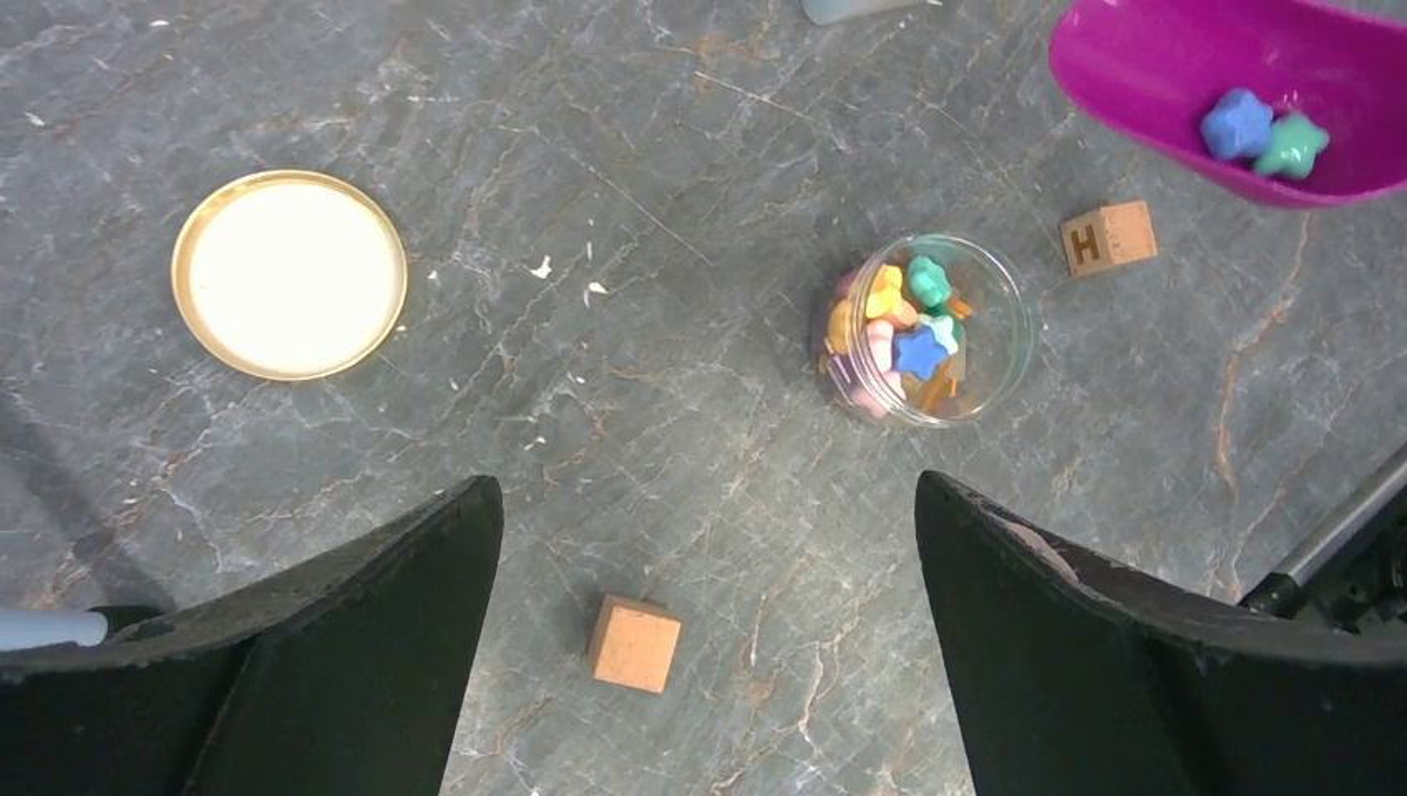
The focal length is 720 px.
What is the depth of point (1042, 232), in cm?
38.4
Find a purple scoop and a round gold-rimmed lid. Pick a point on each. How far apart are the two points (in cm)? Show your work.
Purple scoop: pixel (1150, 57), depth: about 24.3 cm
Round gold-rimmed lid: pixel (291, 277), depth: about 29.2 cm
Difference across the image: about 33.0 cm
Depth difference = 29.2 - 24.3 = 4.9 cm
Total distance = sqrt(difference across the image^2 + depth difference^2) = sqrt(33.0^2 + 4.9^2) = 33.4 cm
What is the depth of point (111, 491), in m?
0.274
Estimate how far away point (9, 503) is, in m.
0.266
